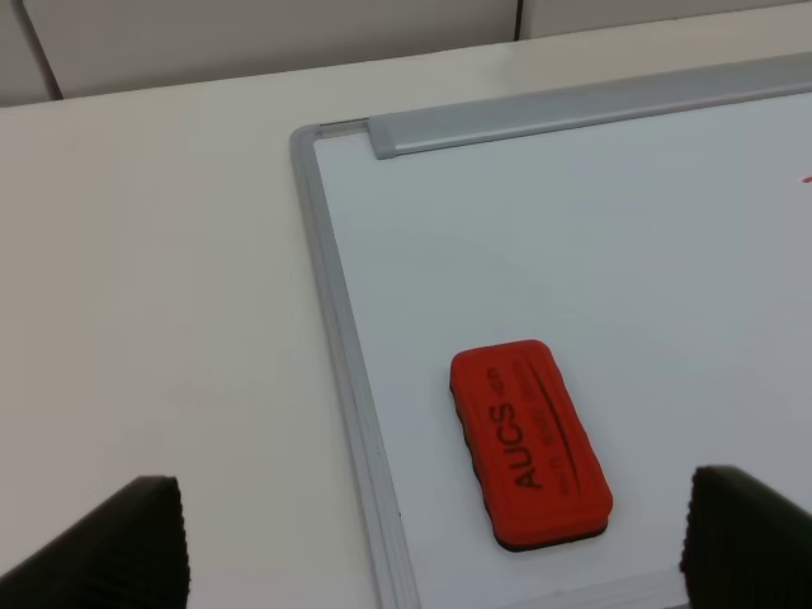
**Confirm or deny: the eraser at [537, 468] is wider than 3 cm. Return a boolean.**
true

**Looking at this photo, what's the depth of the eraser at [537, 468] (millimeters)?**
365 mm

